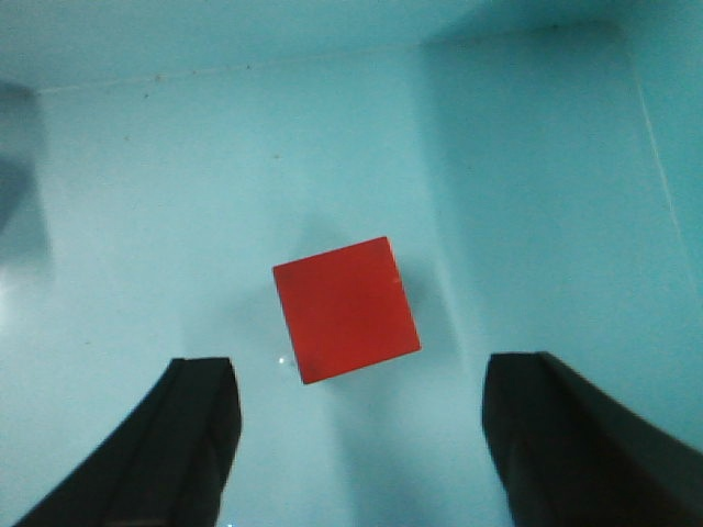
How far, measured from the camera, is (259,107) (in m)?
0.206

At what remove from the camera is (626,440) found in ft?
0.253

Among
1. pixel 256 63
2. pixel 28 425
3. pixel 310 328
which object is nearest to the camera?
pixel 310 328

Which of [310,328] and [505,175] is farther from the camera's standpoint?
[505,175]

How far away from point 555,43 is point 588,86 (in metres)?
0.022

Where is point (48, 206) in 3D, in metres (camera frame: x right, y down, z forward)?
(-0.106, -0.014, 0.192)

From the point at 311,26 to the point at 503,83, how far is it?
0.267 feet

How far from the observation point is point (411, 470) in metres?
0.190

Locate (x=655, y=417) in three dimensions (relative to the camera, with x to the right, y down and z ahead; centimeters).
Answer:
(11.3, 6.4, 20.4)

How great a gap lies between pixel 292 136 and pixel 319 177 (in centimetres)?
1.9

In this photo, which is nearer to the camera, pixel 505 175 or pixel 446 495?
pixel 446 495

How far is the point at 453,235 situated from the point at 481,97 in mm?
58

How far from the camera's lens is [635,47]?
0.713ft

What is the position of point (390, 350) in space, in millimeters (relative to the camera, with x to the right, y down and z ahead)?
(12, 31, 159)

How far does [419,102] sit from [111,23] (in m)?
0.111

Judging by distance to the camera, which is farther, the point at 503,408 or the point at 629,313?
the point at 629,313

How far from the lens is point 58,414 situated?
182mm

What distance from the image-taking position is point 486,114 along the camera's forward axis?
217 mm

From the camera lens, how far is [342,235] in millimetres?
201

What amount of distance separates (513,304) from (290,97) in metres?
0.116

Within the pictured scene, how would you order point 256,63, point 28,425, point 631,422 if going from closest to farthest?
point 631,422 < point 28,425 < point 256,63

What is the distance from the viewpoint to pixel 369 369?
7.65 inches

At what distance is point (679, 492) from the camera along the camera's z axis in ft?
0.213
